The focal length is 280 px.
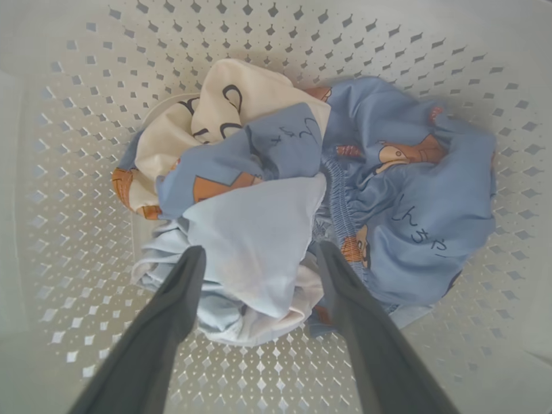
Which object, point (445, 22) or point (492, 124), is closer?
point (445, 22)

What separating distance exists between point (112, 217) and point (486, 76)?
0.815ft

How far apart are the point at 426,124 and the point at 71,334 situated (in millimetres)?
247

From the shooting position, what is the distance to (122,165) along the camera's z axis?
0.633ft

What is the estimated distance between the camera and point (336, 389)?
0.596 ft

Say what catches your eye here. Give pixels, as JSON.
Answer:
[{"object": "clothes", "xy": [271, 190]}]

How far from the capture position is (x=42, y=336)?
0.136m

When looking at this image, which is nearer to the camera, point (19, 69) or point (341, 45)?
point (19, 69)

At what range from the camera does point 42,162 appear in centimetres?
13.0

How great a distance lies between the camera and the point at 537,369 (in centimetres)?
14.7

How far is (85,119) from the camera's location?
0.498 feet

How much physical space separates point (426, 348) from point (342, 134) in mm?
165

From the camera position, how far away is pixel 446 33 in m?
0.129

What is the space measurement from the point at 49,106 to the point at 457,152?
21.1 centimetres

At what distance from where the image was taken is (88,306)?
0.169 m

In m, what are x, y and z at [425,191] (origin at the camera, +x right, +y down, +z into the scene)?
(0.083, -0.009, 0.157)

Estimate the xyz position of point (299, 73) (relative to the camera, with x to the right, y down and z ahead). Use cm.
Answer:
(1.5, -8.8, 18.2)

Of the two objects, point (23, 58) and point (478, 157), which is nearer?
point (23, 58)
